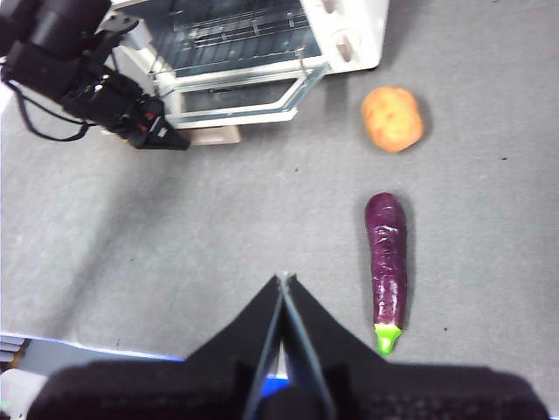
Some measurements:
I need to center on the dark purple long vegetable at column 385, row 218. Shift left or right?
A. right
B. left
A. right
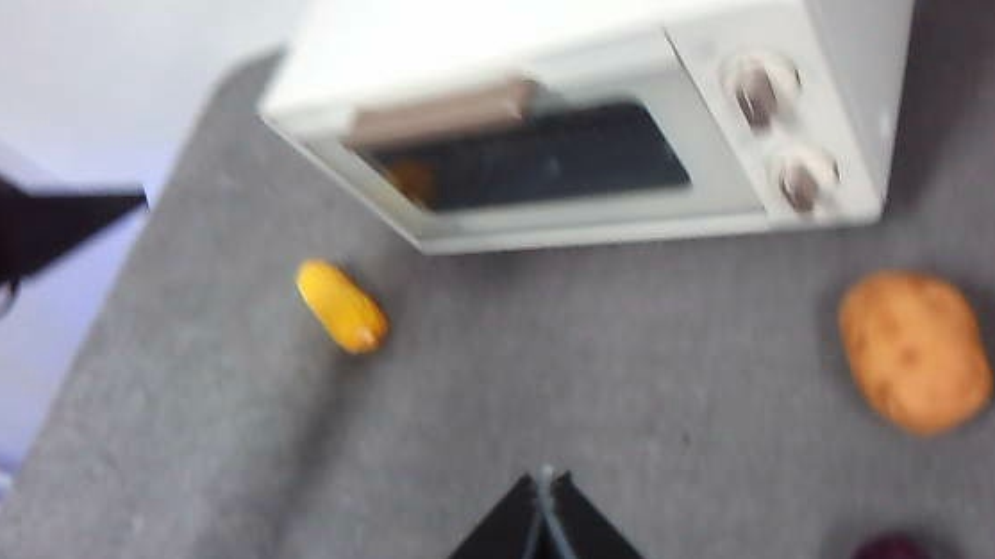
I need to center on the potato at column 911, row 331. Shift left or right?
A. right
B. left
A. right
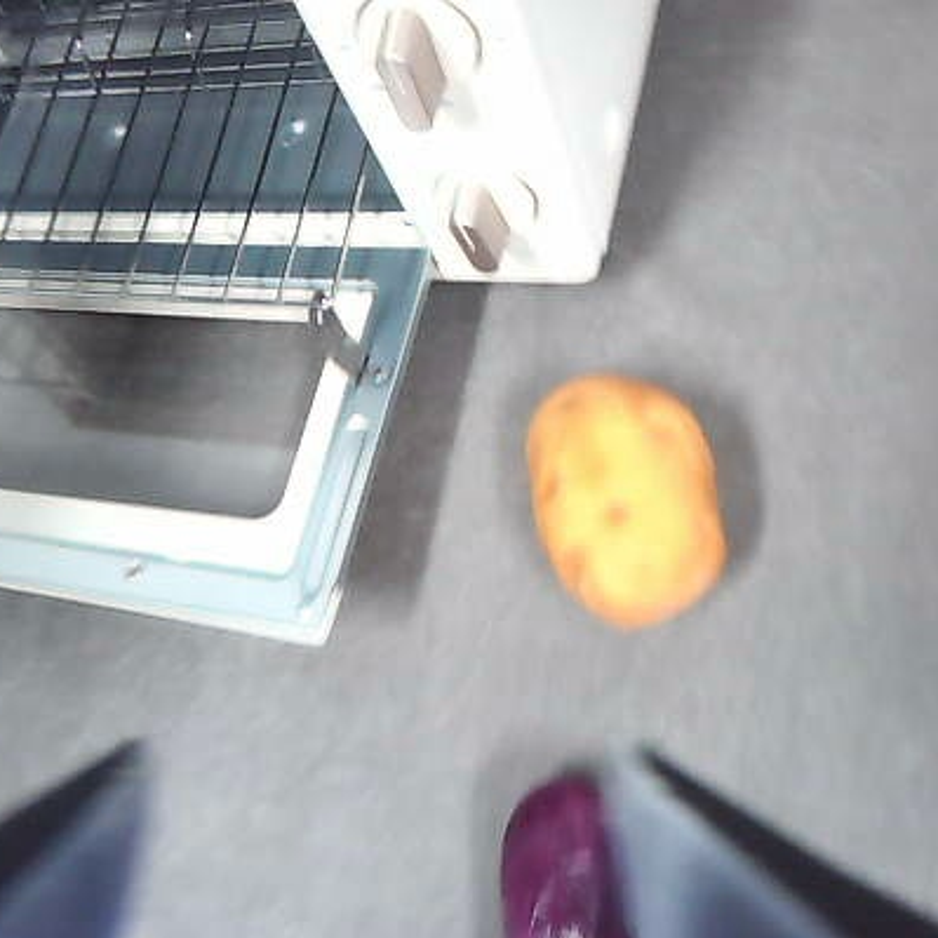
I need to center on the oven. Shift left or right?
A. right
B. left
B. left
